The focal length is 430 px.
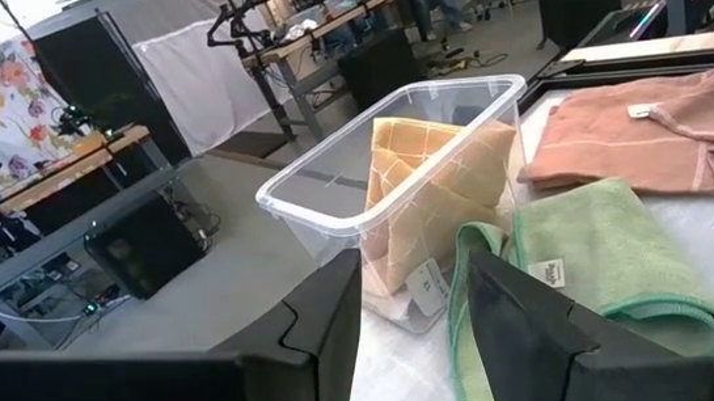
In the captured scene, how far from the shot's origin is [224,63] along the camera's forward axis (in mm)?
4764

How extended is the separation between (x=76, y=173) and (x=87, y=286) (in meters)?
0.788

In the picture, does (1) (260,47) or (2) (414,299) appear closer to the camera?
(2) (414,299)

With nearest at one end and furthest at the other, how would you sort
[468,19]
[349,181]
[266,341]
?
[266,341] → [349,181] → [468,19]

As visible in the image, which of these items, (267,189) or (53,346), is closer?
(267,189)

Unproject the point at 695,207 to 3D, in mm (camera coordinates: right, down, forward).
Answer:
(315, 7, 376)

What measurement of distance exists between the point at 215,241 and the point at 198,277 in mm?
400

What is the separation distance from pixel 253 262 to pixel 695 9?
7.907 feet

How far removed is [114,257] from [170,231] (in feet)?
1.154

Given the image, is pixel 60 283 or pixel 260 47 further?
pixel 260 47

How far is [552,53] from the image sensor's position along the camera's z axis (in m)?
3.253

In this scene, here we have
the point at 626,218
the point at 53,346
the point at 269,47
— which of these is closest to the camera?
the point at 626,218

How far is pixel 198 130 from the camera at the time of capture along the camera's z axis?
487.3cm

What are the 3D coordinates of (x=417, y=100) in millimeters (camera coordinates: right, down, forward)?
(75, -124, 524)

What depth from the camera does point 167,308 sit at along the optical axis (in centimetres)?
258.4

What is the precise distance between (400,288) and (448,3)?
4.980 m

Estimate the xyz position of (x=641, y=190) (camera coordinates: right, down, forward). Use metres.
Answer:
(0.291, -0.010, 0.417)

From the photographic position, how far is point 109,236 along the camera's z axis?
263.3cm

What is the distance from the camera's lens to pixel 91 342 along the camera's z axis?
2633 millimetres

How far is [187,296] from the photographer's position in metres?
2.597

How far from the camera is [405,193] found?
0.320m

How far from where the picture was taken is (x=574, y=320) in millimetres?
66

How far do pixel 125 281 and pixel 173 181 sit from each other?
73.1 cm
